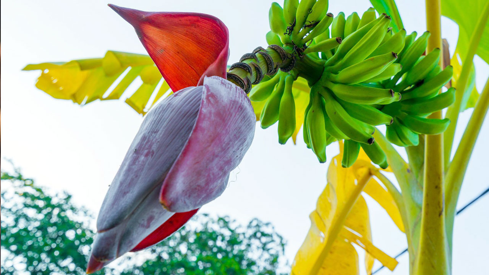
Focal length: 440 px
<question>Could you estimate how far the yellow banana leaf at column 101, row 78 is from the camera?
(A) 1.855 m
(B) 1.264 m</question>
<answer>B</answer>
<question>What width must the gripper clear to close on the green banana at column 359, row 93? Give it in m.</question>
<answer>0.026 m</answer>
<question>depth from camera for the green banana at column 359, row 93
(A) 0.373 m
(B) 0.644 m</question>
<answer>B</answer>
